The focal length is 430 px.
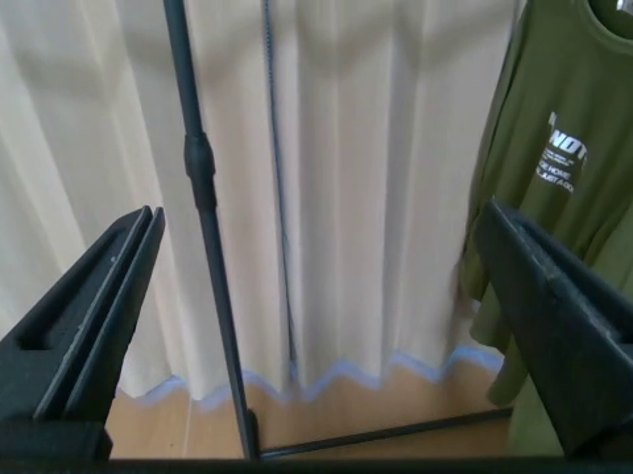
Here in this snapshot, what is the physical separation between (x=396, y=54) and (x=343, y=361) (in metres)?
0.823

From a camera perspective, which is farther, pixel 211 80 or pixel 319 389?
pixel 319 389

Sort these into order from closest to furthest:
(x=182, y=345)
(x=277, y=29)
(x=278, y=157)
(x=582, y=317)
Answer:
1. (x=582, y=317)
2. (x=277, y=29)
3. (x=278, y=157)
4. (x=182, y=345)

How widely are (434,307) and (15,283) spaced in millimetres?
974

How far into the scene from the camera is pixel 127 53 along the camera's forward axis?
24.92 inches

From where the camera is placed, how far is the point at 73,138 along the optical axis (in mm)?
727

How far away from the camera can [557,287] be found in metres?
0.126

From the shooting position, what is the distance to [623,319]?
0.368ft

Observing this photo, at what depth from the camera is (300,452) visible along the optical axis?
106.6 centimetres

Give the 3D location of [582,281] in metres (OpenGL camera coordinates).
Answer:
(0.074, -0.012, -0.126)

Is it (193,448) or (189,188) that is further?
(193,448)

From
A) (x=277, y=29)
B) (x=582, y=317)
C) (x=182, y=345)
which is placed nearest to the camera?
(x=582, y=317)

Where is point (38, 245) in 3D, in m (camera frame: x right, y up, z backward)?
(-0.603, -0.018, -0.897)

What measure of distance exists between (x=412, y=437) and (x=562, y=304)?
1117mm

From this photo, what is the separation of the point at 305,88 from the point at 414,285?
22.57 inches

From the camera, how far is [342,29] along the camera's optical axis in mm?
708

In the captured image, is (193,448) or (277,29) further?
(193,448)

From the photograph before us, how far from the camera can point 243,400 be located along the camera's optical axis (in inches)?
30.38

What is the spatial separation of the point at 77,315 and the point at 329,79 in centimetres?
71.2

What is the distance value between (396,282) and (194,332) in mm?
495

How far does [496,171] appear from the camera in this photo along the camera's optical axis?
0.807 m

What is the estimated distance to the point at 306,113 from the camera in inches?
29.30

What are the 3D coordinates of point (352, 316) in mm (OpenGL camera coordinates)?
(88, -199, -1099)
